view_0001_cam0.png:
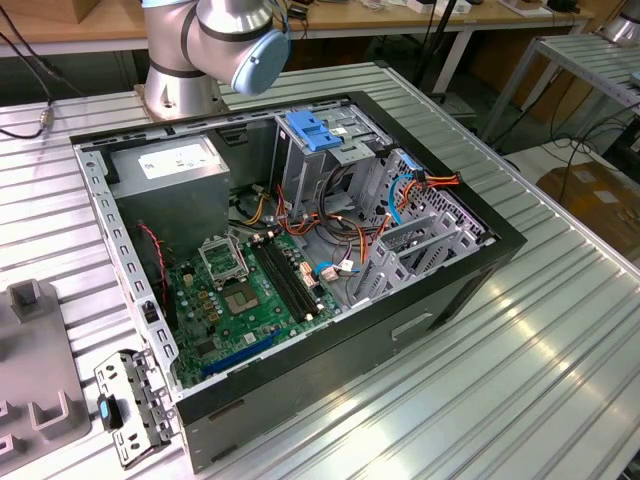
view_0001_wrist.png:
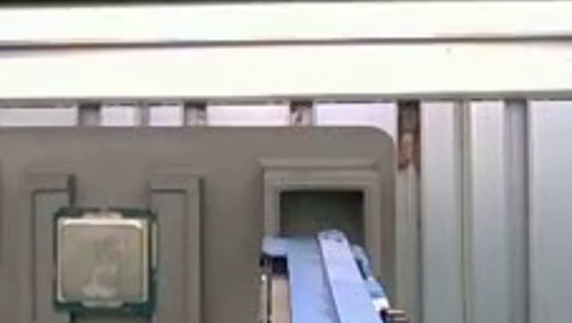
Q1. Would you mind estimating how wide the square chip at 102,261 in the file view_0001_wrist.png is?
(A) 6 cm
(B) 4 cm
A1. (B) 4 cm

